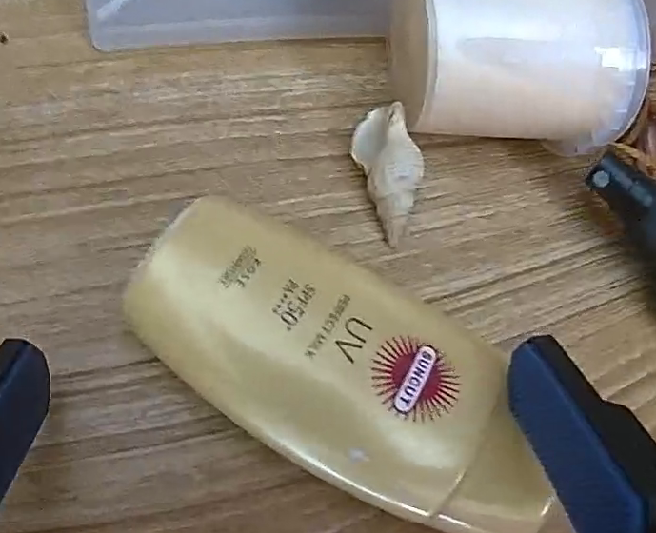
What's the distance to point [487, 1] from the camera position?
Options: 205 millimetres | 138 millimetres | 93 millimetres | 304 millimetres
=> 138 millimetres
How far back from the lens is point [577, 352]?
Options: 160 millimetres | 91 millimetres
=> 160 millimetres
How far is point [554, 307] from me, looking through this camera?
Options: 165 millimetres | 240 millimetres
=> 165 millimetres
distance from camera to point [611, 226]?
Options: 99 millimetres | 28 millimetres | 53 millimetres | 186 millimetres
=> 186 millimetres
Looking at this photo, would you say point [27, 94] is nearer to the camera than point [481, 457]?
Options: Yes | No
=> No
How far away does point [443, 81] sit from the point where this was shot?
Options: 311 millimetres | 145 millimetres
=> 145 millimetres
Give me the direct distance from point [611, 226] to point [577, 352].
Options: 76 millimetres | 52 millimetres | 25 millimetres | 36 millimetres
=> 52 millimetres
